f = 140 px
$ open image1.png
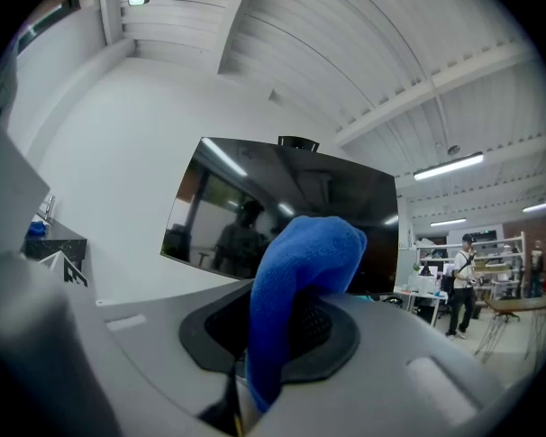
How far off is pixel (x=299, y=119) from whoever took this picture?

about 1521 millimeters

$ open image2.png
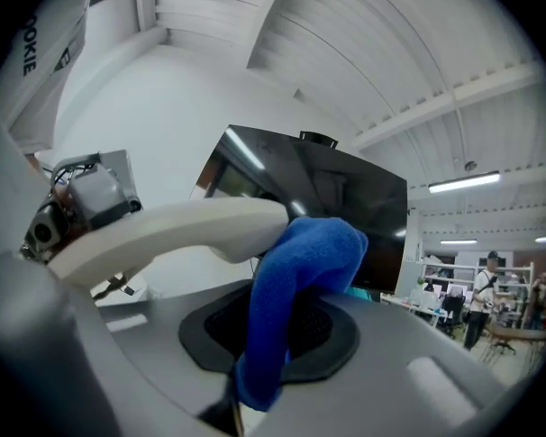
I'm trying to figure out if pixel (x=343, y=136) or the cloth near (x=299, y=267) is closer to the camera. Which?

the cloth near (x=299, y=267)

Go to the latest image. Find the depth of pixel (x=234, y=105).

about 1125 millimeters

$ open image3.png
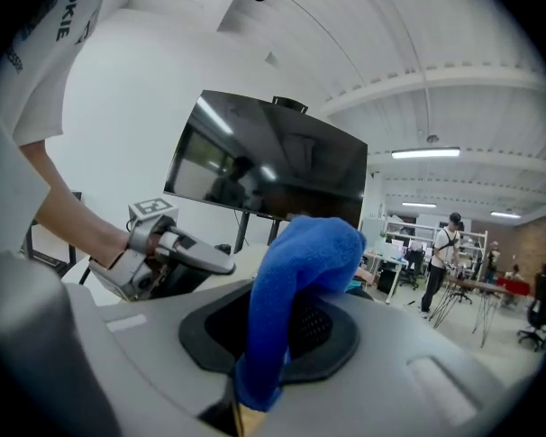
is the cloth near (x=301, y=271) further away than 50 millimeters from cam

yep

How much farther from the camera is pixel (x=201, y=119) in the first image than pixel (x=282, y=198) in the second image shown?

378 millimeters

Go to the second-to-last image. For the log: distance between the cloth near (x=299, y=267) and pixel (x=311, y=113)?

about 2006 millimeters

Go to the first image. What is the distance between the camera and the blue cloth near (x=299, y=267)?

about 77 millimeters

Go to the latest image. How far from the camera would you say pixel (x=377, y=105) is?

about 1331 millimeters

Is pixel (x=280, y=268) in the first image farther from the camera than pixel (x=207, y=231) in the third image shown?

nope

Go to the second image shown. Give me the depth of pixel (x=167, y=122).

about 897 millimeters

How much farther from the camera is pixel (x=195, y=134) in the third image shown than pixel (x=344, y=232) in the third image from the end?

541 millimeters

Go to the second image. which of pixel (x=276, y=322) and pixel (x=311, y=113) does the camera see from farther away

pixel (x=311, y=113)

